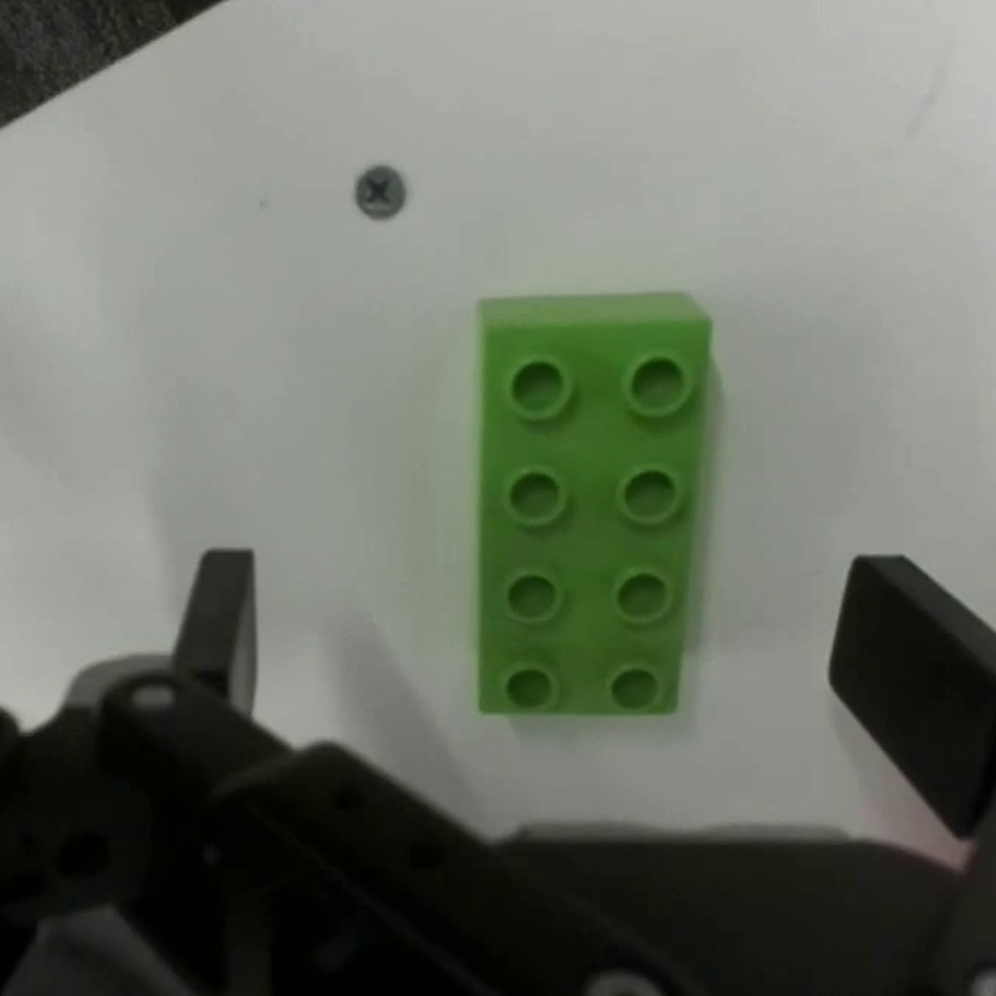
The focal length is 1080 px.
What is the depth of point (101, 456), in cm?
18.5
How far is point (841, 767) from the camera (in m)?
0.194
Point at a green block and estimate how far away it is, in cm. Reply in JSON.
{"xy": [596, 515], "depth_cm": 16.3}
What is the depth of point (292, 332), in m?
0.174
